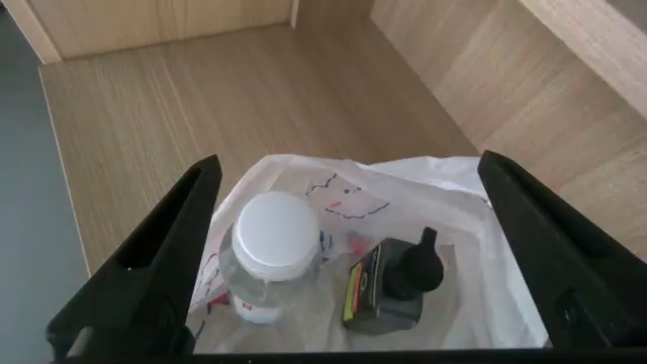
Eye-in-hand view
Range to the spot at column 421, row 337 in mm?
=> 324
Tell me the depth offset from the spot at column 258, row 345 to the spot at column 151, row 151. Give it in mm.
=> 71
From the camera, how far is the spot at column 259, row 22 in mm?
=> 479
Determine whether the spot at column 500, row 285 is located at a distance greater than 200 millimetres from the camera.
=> yes
